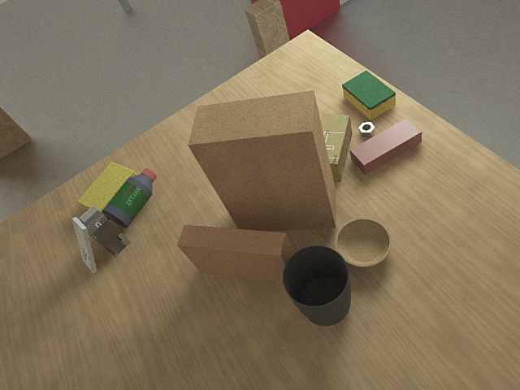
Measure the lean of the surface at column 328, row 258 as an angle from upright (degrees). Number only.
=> 3
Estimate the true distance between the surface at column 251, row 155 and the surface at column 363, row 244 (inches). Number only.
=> 9.7
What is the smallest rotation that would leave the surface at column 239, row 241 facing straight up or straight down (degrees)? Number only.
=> 0
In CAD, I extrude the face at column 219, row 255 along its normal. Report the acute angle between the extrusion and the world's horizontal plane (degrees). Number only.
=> 0
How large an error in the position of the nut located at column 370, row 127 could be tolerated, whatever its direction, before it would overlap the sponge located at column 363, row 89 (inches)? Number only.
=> 0.7
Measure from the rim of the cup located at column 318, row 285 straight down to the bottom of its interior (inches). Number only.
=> 3.6
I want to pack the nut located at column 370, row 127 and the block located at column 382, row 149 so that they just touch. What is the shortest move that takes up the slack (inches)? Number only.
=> 0.9
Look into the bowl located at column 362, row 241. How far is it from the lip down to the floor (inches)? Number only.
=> 0.9
